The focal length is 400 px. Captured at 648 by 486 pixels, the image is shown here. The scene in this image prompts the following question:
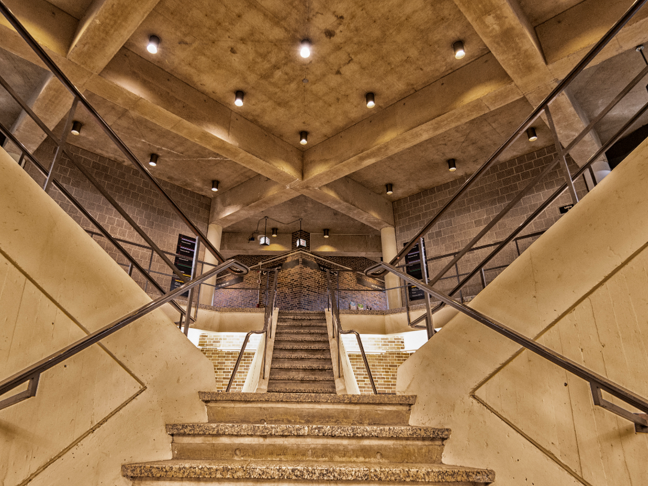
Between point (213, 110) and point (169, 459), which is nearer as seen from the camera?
point (169, 459)

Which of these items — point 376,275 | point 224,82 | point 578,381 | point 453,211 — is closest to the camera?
point 578,381

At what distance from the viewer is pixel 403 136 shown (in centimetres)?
605

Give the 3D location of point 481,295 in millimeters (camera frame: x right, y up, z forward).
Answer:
(873, -293, 2215)

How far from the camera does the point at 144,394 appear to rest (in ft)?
6.66

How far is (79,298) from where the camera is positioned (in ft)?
5.54

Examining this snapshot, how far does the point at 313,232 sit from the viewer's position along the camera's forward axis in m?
11.7

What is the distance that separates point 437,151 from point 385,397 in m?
6.49

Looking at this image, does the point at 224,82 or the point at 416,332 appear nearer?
the point at 224,82

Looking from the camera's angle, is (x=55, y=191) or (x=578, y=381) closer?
(x=578, y=381)

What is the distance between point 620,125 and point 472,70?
3.94 metres

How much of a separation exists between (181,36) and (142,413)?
15.7 ft

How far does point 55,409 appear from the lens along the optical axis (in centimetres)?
152

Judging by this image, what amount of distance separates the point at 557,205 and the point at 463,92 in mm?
3692

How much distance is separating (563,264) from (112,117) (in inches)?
288

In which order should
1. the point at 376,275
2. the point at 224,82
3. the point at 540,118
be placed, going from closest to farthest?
the point at 376,275, the point at 224,82, the point at 540,118

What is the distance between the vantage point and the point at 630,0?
427cm

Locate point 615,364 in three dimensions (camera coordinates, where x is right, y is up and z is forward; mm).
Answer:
(1016, -423, 1410)

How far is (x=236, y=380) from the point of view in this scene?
7.50m

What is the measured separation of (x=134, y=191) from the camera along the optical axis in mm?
8538

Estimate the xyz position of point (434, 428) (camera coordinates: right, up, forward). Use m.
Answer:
(0.57, -0.96, 2.08)

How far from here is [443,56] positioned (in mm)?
5446

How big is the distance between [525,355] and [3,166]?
90.2 inches
